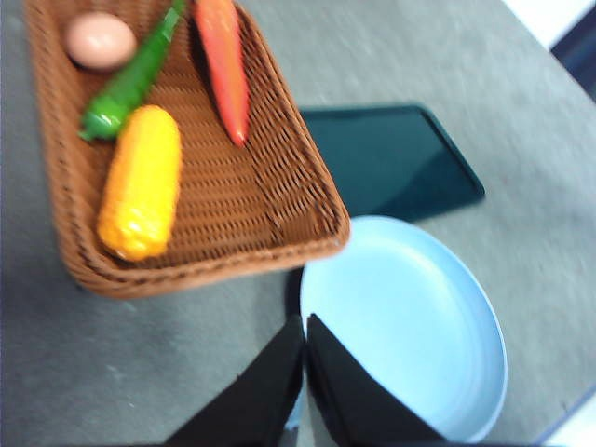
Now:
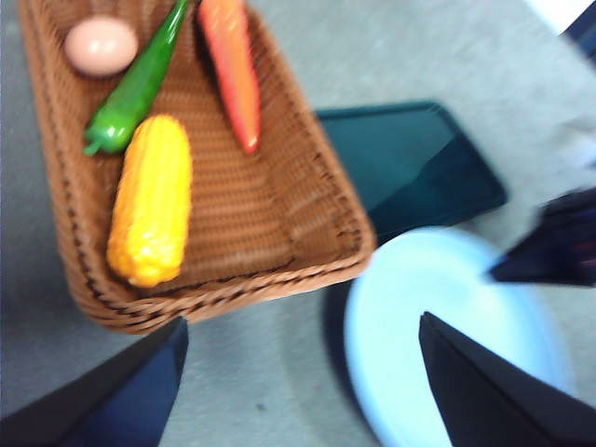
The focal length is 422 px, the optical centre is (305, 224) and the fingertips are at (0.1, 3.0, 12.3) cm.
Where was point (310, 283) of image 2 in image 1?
[287, 260]
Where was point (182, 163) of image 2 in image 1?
[171, 150]
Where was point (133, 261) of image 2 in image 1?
[122, 234]
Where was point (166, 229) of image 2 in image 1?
[153, 208]
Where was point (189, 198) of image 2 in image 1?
[177, 182]
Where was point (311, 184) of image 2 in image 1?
[294, 175]
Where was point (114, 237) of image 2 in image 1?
[104, 211]
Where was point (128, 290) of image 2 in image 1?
[116, 262]
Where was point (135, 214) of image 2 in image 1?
[124, 192]
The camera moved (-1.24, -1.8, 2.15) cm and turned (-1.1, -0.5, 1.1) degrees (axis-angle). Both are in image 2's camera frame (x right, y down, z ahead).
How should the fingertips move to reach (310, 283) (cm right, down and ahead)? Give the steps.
Match in image 1: (287, 260)
Lens distortion: small
Without the rotation = (287, 260) rotated by (1.1, 0.5, -1.1) degrees = (291, 252)
Shift in y = 252 − 283 = -31 px
Pixels from centre = 252 − 224 = 28 px
Depth = (focal length × move down − pixels from centre × move ahead) / shift = (422 × (-1.8) − 28 × 2.15) / (-31) = (-759.6 − 60.2) / (-31) = -819.8 / (-31) = 26.4 cm
Right of the camera = (x − centre x) × depth / focal length = (310 − 305) × 26.4 / 422 = 0.3 cm
Down from the camera = (y − centre y) × depth / focal length = (283 − 224) × 26.4 / 422 = 3.7 cm
Offset = (right, down, depth) − fingertips = (0.3, 3.7, 26.4) − (0.1, 3.0, 12.3) = (0.2, 0.7, 14.1) cm
Between the fingers? no
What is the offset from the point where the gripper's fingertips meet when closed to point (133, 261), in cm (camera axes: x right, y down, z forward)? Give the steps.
Match in image 1: (122, 234)
Lens distortion: small
Without the rotation = (122, 234) rotated by (1.1, 0.5, -1.1) degrees = (127, 229)
Shift in y = 229 − 261 = -32 px
Pixels from centre = 229 − 224 = 5 px
Depth = (focal length × move down − pixels from centre × move ahead) / shift = (422 × (-1.8) − 5 × 2.15) / (-32) = (-759.6 − 10.75) / (-32) = -770.35 / (-32) = 24.1 cm
Right of the camera = (x − centre x) × depth / focal length = (133 − 305) × 24.1 / 422 = -9.8 cm
Down from the camera = (y − centre y) × depth / focal length = (261 − 224) × 24.1 / 422 = 2.1 cm
Offset = (right, down, depth) − fingertips = (-9.8, 2.1, 24.1) − (0.1, 3.0, 12.3) = (-9.9, -0.9, 11.8) cm
Between the fingers? no
